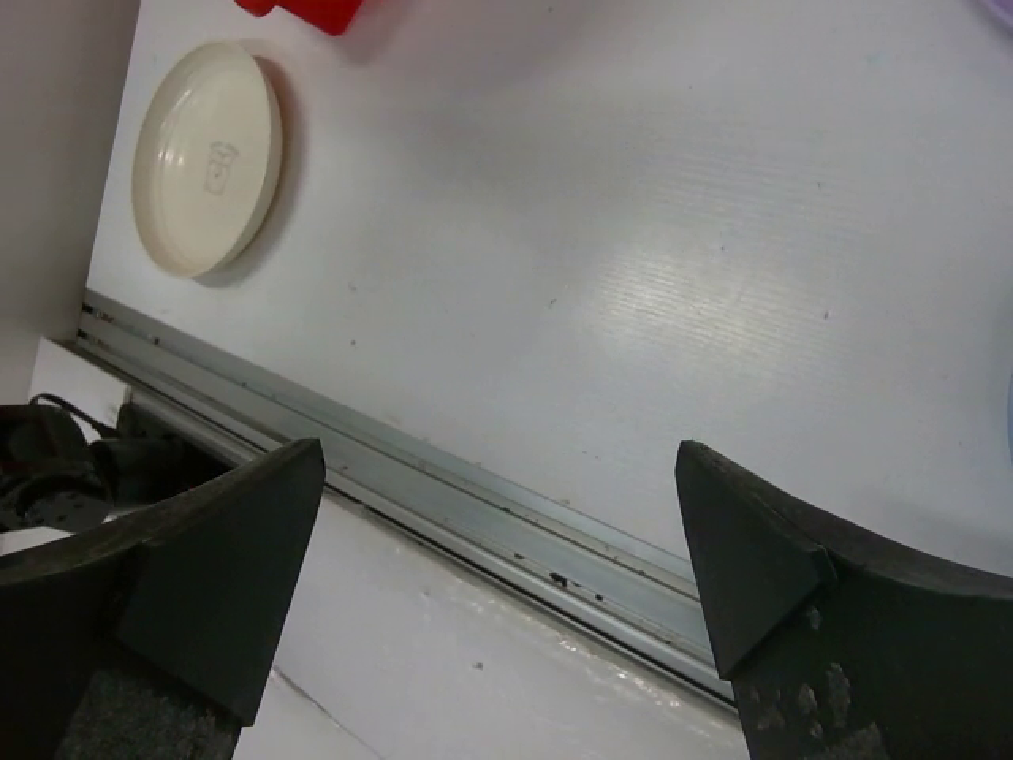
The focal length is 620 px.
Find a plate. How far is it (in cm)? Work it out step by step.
Pixel: (209, 143)
Opposite edges: (179, 274), (236, 45)
Apparent size = √((236 − 179)² + (274 − 45)²) = 236 px
Actual size ≈ 19.9 cm
Distance = focal length × actual size / apparent size = 620 × 19.9 / 236 = 52.3 cm
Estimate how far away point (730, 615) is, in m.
0.11
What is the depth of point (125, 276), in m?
0.61
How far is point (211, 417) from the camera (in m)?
0.54
